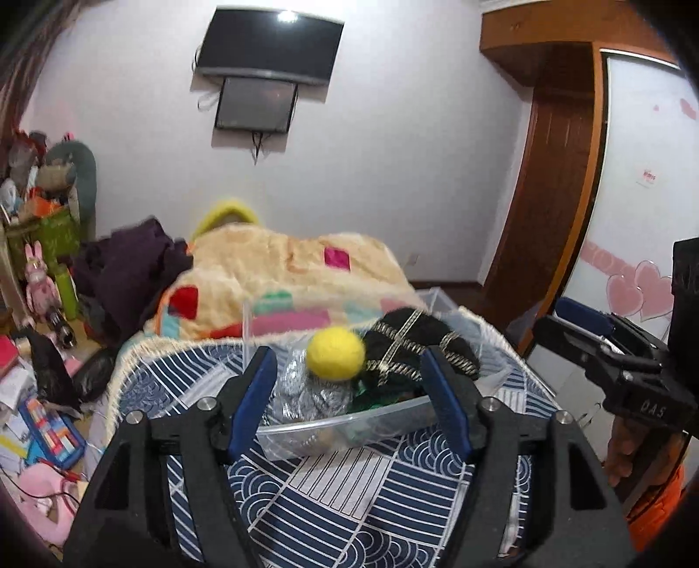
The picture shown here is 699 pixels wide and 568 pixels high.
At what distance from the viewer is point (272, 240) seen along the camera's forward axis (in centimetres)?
78.2

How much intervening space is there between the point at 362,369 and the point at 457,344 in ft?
0.31

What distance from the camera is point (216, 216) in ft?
4.43

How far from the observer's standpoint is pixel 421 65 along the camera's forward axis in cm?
129.6

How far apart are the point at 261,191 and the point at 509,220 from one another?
203.8 cm

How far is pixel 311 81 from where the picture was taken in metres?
1.12

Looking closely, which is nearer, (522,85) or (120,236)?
(120,236)

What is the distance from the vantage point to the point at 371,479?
19.5 cm

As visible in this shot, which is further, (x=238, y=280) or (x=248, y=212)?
(x=248, y=212)

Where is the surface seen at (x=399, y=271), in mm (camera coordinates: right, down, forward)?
(175, -38, 926)

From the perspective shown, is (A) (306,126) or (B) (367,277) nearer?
(B) (367,277)

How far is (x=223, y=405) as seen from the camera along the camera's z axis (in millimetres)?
76

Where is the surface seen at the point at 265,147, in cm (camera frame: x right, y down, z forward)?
(-46.1, -74.4, 128.8)

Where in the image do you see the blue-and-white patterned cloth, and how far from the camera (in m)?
(332, 494), 0.180 m

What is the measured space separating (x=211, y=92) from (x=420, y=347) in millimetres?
1543

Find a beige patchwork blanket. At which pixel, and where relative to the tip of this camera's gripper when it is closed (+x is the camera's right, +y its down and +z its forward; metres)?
[284,271], offset (-0.176, -0.065, 0.582)

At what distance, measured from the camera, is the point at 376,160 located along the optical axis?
1546 millimetres

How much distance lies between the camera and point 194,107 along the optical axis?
40.29 inches

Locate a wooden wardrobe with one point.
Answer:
(555, 175)

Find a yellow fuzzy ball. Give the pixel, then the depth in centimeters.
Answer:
(335,356), 20.4 centimeters

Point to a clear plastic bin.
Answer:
[350,431]

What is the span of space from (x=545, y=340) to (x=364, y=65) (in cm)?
170.8
